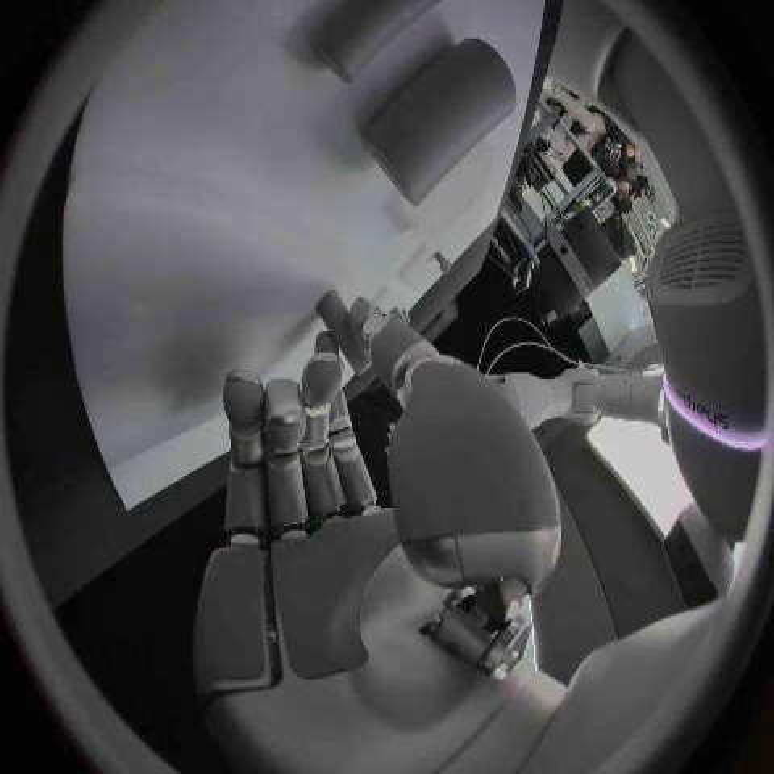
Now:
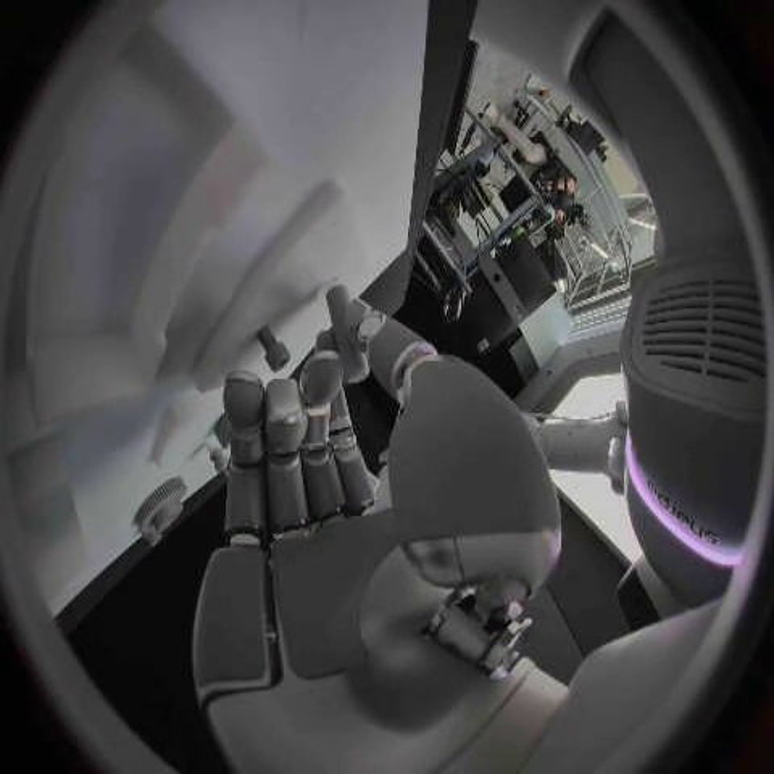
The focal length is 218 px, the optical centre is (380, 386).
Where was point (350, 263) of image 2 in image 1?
[472, 223]
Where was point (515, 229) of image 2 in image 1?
[579, 202]
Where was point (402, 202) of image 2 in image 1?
[499, 190]
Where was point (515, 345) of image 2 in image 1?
[583, 326]
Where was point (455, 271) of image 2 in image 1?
[524, 244]
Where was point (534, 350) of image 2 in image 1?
[603, 330]
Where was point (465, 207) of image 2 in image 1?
[529, 181]
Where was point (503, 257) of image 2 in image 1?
[569, 229]
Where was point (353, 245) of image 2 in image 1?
[477, 213]
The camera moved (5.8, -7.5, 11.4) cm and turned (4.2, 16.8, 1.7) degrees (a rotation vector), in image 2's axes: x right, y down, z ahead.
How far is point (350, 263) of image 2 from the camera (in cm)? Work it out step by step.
Match in image 1: (472, 223)
Lens distortion: too large to triangulate
Depth ≈ 14.6 cm
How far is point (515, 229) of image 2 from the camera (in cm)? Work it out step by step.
Match in image 1: (579, 202)
Lens distortion: too large to triangulate
Depth ≈ 92.9 cm
